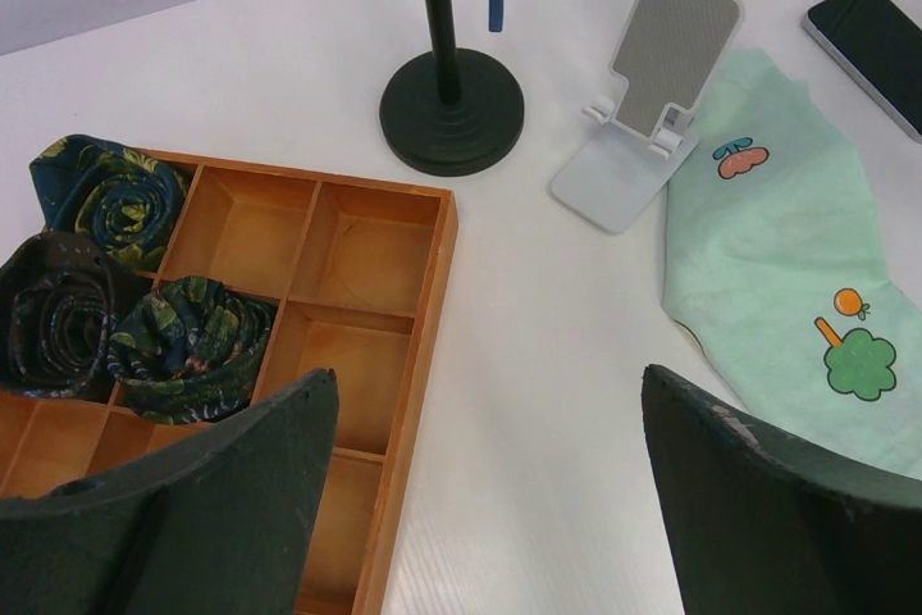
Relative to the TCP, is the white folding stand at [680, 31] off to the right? Yes
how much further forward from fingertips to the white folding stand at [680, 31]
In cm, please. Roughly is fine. Close to 25 cm.
